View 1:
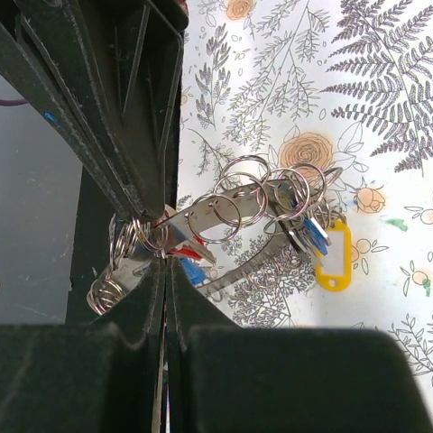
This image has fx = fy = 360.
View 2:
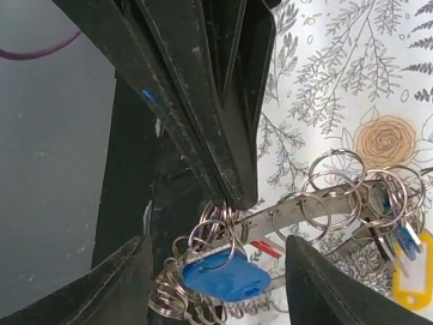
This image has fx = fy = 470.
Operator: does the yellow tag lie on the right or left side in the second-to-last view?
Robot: Right.
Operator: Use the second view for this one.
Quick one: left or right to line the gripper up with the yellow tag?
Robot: Right.
